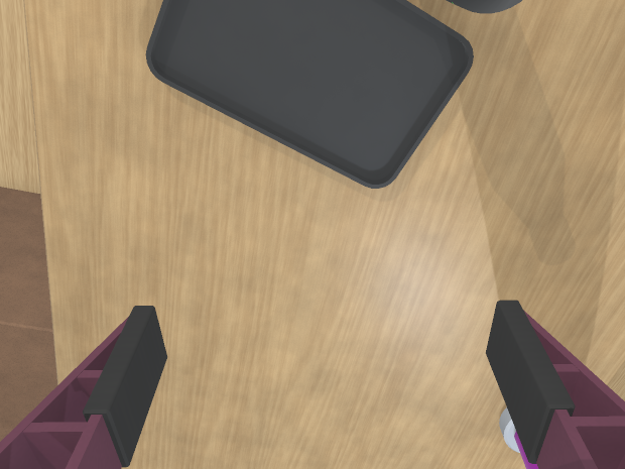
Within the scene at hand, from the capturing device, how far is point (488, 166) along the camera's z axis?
41.7 cm

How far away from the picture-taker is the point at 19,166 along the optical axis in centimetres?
144.6

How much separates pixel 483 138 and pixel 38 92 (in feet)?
1.181

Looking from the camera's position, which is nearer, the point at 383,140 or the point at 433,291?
the point at 383,140

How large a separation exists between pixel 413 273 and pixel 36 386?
3.401 ft

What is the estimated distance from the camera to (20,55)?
1.285 m

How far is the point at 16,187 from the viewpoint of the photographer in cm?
148.0

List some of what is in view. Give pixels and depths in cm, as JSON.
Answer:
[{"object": "tray", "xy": [316, 71], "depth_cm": 37.6}]

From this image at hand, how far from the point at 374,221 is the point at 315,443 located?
319 mm

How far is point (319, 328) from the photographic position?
51.2 centimetres

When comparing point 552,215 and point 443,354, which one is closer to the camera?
point 552,215

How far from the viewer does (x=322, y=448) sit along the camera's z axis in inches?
24.10

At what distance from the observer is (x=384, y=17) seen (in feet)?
1.167

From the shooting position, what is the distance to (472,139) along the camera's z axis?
15.93 inches

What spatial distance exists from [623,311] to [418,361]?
21.1 centimetres

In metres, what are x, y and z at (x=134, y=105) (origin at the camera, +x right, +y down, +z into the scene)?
(-0.143, -0.104, 0.395)

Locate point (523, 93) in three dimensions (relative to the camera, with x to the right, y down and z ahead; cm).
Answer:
(16.6, -11.1, 38.5)

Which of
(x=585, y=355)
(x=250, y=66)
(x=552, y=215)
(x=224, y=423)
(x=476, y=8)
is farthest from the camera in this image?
(x=224, y=423)
